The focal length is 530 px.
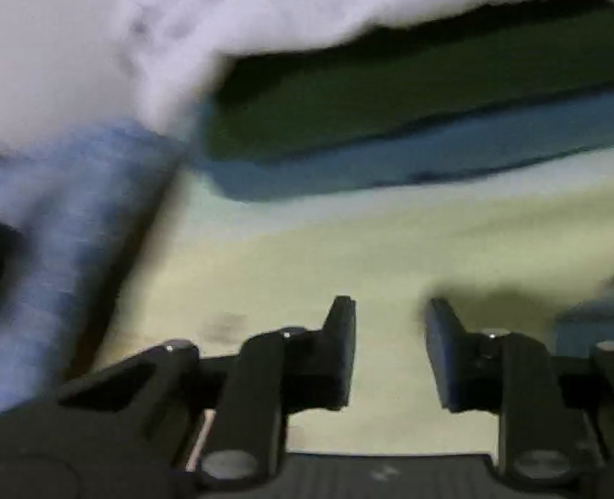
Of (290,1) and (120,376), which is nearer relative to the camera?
(120,376)

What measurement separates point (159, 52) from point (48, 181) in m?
0.317

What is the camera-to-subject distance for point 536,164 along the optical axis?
0.697 ft

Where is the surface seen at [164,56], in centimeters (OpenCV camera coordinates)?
(-5.3, -6.6, 17.6)

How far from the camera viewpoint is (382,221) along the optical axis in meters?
0.232

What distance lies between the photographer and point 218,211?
0.285 m

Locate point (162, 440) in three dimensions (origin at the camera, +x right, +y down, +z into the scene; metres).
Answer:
(-0.023, 0.030, 0.077)

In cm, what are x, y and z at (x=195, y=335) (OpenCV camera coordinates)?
(-5.2, 4.0, 24.3)

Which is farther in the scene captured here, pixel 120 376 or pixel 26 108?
pixel 26 108

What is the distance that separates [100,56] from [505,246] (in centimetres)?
47.4

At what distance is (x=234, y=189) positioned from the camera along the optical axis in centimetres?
27.2

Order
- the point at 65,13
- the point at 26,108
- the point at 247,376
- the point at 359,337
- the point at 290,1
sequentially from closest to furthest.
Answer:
the point at 247,376 < the point at 290,1 < the point at 359,337 < the point at 65,13 < the point at 26,108

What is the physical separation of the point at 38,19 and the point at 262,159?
1.368ft

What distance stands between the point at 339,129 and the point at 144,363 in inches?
5.67

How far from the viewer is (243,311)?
238mm

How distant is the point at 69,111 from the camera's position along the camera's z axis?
590 mm

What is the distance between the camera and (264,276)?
24.4 cm

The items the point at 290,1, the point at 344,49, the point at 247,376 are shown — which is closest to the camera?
the point at 247,376

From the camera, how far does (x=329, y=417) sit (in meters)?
0.192

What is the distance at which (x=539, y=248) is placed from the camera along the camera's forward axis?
0.627ft

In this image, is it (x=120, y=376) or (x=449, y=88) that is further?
(x=449, y=88)

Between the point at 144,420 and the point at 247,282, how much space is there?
0.570 ft

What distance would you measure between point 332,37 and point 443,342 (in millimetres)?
97
